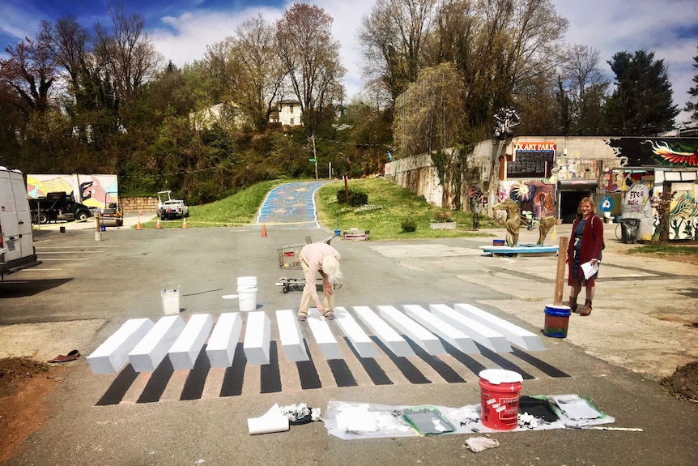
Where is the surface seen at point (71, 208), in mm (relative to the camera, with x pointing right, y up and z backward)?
(-23242, 2036, -38500)

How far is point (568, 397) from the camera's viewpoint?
4.86 meters

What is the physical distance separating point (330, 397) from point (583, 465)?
7.98ft

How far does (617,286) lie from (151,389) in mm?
10634

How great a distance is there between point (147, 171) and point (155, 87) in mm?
16268

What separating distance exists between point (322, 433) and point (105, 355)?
2.68 meters

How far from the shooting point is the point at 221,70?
72562mm

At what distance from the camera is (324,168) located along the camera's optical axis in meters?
63.6

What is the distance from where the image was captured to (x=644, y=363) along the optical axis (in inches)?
236

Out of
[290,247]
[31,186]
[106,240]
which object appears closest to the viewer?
[290,247]

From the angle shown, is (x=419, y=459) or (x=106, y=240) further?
(x=106, y=240)

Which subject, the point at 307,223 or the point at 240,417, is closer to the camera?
the point at 240,417

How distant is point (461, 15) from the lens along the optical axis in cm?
4569

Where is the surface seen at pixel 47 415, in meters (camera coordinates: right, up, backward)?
(-3.07, -1.86, -4.68)

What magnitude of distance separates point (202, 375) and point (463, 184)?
30872mm

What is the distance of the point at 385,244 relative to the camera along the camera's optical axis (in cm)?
2150

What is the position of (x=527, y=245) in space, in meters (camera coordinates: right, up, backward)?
(6.92, -0.47, -17.81)

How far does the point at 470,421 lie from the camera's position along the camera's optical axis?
14.4 feet

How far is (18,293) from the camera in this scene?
435 inches

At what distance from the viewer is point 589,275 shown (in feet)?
27.1

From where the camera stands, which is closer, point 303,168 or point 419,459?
point 419,459

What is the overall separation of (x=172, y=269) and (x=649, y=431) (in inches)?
517

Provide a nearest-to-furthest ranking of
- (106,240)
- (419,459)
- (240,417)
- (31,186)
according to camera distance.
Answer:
(419,459), (240,417), (106,240), (31,186)
